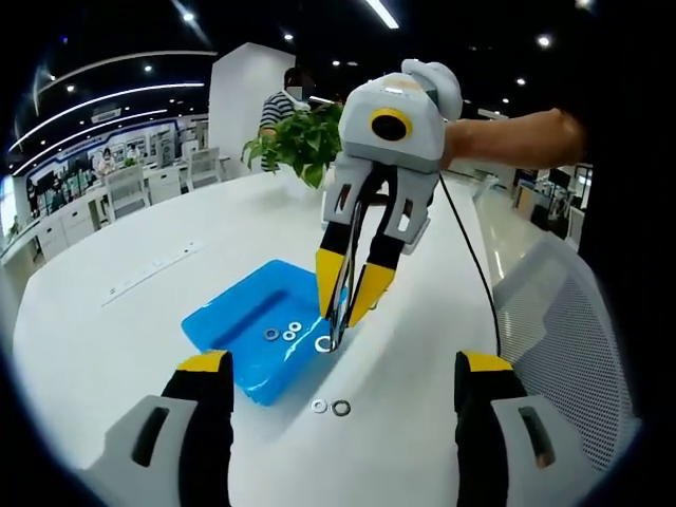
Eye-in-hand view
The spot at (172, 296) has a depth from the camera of 0.28 m.
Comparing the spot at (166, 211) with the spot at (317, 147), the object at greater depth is the spot at (166, 211).
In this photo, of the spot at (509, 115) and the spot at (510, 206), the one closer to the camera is the spot at (509, 115).
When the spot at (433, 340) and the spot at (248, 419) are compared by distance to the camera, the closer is the spot at (248, 419).
